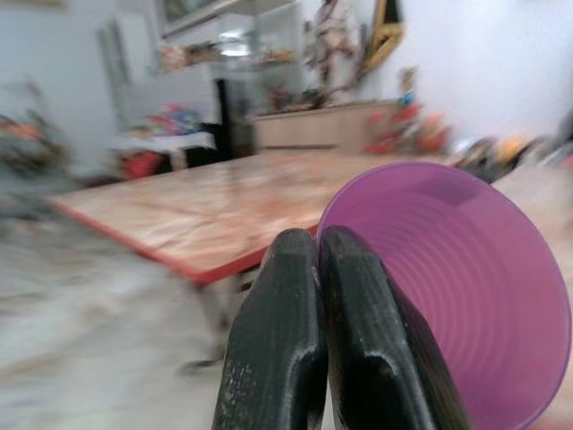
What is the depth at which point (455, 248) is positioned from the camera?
128 millimetres

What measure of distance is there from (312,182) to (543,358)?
0.818 m

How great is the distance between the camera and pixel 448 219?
0.129 m

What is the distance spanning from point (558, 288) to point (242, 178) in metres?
0.921

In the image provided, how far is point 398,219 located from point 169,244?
461 mm

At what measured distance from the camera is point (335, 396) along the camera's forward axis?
0.066 meters

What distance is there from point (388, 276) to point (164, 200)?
32.52 inches

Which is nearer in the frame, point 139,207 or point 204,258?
point 204,258

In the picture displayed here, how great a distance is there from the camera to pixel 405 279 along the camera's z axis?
13.6 cm

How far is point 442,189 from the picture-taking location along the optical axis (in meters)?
0.124

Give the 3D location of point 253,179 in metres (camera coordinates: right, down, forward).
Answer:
(-0.096, -0.101, 0.971)

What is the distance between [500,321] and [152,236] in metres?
0.553

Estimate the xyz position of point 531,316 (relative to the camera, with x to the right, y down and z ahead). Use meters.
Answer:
(0.070, 0.029, 0.106)

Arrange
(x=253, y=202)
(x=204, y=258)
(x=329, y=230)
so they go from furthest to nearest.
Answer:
(x=253, y=202) > (x=204, y=258) > (x=329, y=230)

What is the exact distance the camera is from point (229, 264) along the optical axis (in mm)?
480

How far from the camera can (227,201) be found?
0.783 meters

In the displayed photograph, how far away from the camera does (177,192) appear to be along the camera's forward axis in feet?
2.896

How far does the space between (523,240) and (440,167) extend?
0.112ft

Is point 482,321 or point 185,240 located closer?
point 482,321

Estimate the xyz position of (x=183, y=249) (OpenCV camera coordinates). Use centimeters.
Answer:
(-14.7, 4.4, 50.7)

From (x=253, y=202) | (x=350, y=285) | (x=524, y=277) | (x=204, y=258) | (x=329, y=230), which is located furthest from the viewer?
(x=253, y=202)

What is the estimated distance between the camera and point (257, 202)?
29.83 inches

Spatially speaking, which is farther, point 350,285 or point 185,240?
point 185,240
